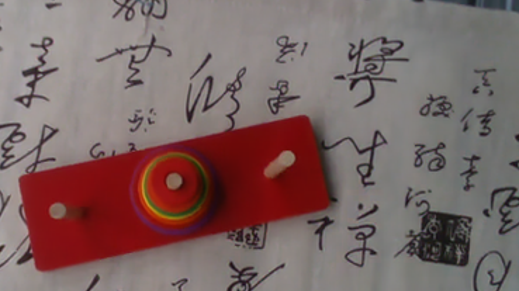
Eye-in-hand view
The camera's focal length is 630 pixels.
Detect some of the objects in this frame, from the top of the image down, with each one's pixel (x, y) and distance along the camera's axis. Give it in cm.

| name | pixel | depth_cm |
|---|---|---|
| colorful stacking ring | [173, 191] | 32.4 |
| red wooden peg board | [80, 212] | 36.1 |

